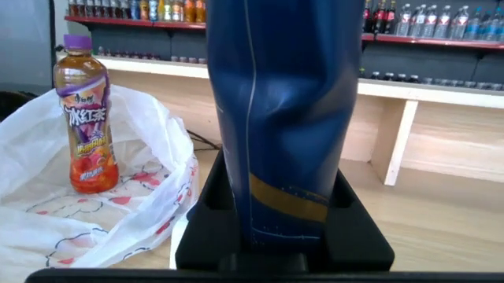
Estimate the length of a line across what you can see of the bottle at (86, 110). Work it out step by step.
True span ≈ 22.1 cm
Opposite edges: (74, 35), (99, 191)
Span in pixels = sqrt((99 - 74)^2 + (191 - 35)^2) = 158 px
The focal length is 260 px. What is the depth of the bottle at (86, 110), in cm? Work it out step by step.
Distance from the camera = focal length * true span / span in pixels = 260 * 22.1 / 158 = 36.4 cm
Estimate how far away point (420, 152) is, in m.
0.525
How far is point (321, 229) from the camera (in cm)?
6.8
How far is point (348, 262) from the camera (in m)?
0.062
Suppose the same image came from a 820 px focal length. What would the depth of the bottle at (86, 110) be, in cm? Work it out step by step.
Distance from the camera = focal length * true span / span in pixels = 820 * 22.1 / 158 = 114.7 cm
